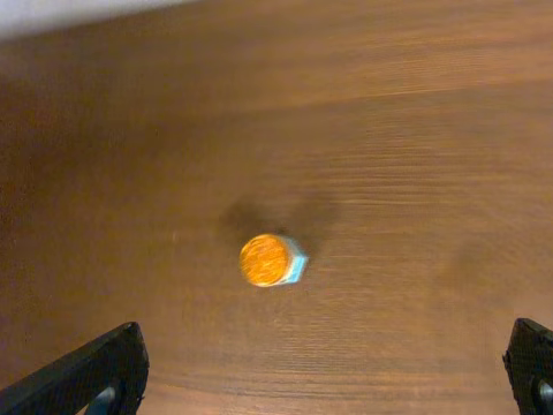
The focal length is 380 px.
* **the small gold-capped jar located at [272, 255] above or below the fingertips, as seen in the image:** Above.
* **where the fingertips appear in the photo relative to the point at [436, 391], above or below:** Above.
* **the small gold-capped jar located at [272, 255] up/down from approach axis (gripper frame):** 3.8 in down.
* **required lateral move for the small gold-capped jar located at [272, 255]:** Left.
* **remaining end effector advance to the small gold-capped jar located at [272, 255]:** 7.3 in.
